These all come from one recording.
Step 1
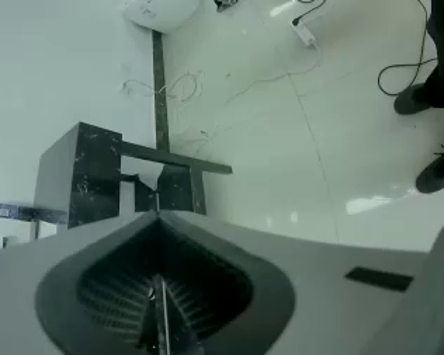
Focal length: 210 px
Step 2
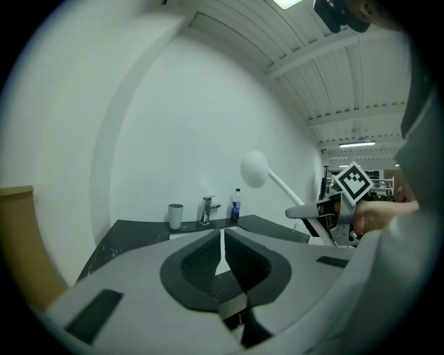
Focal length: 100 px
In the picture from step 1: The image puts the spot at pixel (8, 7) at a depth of 62.7 cm.
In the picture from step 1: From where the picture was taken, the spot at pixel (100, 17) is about 128.6 cm away.
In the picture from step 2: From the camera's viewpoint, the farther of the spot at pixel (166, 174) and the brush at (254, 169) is the spot at pixel (166, 174).
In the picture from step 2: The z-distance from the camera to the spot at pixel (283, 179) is 141.8 cm.
